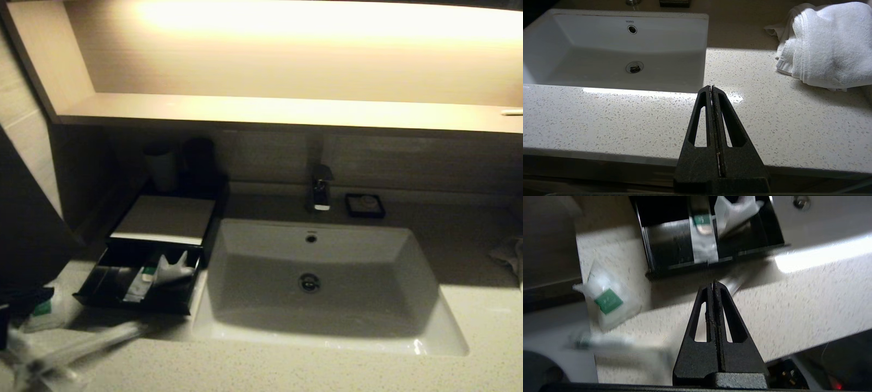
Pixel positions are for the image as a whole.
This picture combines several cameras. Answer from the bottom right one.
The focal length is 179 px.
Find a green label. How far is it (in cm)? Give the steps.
Position in the image: (608, 302)
Edges: (600, 309), (616, 294)
Size in the image = √((616 − 600)² + (309 − 294)²) = 22 px
Real size ≈ 2.8 cm
Distance = focal length × real size / size in the image = 179 × 2.8 / 22 = 22.8 cm
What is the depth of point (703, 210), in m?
0.29
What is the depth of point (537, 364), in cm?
47.3
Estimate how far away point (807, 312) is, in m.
0.30
